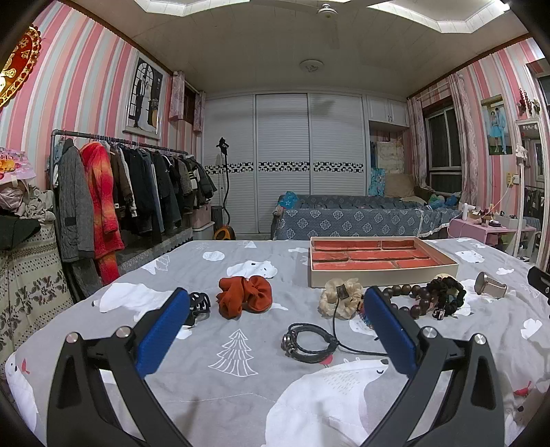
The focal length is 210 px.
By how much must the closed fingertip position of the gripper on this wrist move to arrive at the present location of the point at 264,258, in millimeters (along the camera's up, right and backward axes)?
(-47, -26, -398)

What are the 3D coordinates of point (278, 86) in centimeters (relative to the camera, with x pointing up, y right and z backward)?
(251.0, 5.5, -321.4)

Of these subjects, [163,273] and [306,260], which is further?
[306,260]

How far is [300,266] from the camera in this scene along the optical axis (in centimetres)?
47.6

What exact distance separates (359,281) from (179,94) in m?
3.170

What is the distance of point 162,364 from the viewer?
6.96 inches

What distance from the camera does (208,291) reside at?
360 mm

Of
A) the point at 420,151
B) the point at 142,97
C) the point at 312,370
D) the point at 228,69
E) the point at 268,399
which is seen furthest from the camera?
the point at 420,151

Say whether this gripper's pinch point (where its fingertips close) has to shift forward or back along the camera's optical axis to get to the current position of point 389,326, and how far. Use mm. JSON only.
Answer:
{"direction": "back", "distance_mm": 57}

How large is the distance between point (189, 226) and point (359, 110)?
3.458 meters

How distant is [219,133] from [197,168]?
141.3cm

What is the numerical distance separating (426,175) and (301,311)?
12.386 feet

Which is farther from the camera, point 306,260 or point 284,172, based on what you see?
point 284,172

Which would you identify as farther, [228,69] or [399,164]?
[399,164]

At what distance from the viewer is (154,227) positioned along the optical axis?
162.0cm

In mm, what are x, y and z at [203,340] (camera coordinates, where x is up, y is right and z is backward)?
(-147, -92, -232)

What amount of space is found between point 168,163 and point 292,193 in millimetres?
1974

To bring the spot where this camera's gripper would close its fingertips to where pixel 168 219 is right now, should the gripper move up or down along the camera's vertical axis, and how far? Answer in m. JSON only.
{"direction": "up", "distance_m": 0.092}

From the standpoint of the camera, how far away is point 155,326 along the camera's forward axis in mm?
70

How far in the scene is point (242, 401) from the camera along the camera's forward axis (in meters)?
0.144

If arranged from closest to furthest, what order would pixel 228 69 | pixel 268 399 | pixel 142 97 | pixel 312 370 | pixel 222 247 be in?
pixel 268 399 < pixel 312 370 < pixel 222 247 < pixel 142 97 < pixel 228 69

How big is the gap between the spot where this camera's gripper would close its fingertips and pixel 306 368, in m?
0.135

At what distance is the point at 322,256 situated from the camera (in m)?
0.537

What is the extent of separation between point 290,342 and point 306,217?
1.457 m

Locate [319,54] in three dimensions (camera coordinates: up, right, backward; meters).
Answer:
(2.307, 0.592, -2.108)

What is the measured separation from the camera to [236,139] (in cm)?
352.5

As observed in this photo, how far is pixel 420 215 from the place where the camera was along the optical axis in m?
1.578
